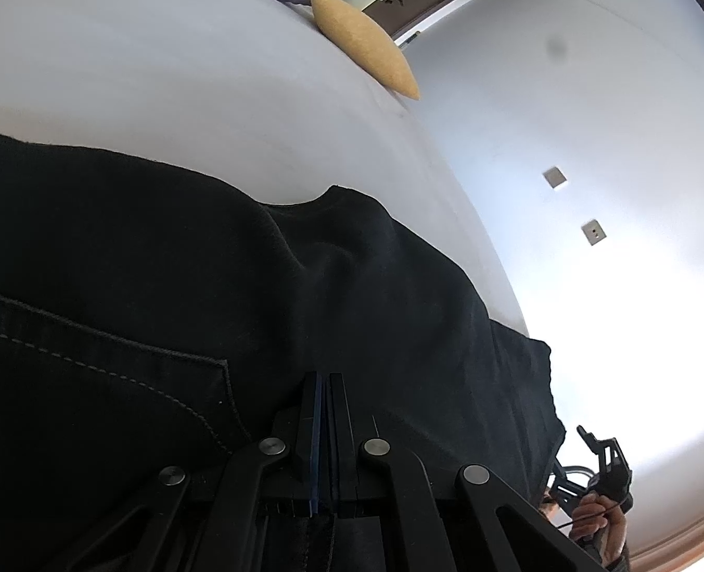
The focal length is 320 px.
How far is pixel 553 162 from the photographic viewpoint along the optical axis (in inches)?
52.67

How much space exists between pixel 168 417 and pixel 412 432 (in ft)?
0.40

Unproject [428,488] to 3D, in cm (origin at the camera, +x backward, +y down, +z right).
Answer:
(-6.1, 4.5, 1.8)

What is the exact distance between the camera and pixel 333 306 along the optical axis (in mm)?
149

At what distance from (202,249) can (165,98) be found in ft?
0.42

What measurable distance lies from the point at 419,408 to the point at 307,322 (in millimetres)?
86

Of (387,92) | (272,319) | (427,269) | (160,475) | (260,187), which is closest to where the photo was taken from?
(160,475)

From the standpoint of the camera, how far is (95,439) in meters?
0.06

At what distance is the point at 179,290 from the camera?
0.321 feet

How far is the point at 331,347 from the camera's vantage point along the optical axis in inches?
5.46

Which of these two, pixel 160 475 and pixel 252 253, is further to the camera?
pixel 252 253

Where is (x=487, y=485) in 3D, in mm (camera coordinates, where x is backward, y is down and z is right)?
(-63, 48, 34)

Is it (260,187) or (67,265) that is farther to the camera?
(260,187)

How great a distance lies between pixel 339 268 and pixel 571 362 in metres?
1.44

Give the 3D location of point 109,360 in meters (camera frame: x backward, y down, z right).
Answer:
(-0.072, 0.021, -0.070)

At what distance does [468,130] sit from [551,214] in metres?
0.78

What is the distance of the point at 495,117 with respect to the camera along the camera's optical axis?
1632 millimetres

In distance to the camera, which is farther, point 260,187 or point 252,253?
point 260,187

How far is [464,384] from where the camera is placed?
213 mm

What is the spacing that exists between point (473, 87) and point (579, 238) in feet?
4.25

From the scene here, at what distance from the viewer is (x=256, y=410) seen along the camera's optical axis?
10.3 cm

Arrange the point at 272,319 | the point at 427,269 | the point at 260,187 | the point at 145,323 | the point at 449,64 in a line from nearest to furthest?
the point at 145,323, the point at 272,319, the point at 260,187, the point at 427,269, the point at 449,64

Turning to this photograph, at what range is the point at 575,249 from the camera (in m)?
1.22
